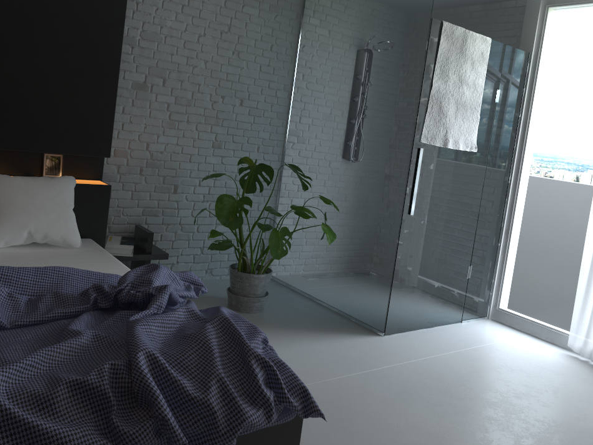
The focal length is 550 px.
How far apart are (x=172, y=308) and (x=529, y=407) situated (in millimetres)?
1990

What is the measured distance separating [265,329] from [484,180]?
1945 mm

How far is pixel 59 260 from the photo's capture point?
2.94 meters

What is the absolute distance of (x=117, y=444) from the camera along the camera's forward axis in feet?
4.69

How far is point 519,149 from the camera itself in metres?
4.24

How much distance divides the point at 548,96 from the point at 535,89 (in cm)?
11

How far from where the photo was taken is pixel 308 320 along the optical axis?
3.87 metres

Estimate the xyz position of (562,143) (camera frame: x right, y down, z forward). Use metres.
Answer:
(1.96, -0.59, 4.03)

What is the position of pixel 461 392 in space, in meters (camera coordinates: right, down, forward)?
(0.89, 0.91, 3.07)

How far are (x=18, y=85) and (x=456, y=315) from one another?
3.37 meters

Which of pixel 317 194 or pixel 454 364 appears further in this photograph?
pixel 317 194

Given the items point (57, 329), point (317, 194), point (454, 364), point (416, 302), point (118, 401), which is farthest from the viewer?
point (317, 194)

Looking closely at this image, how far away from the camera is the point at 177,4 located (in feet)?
12.6

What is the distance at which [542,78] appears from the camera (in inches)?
163

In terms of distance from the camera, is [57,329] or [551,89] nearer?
[57,329]

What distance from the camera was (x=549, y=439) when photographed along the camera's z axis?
8.81 feet

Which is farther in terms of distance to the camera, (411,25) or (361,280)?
(361,280)

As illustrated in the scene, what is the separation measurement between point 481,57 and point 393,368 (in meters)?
2.19

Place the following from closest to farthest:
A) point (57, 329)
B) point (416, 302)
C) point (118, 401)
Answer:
point (118, 401) → point (57, 329) → point (416, 302)

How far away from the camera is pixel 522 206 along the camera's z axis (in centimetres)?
430

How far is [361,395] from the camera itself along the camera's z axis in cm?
287

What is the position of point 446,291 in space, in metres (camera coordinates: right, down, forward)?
(1.10, 0.50, 4.08)

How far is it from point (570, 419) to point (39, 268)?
104 inches
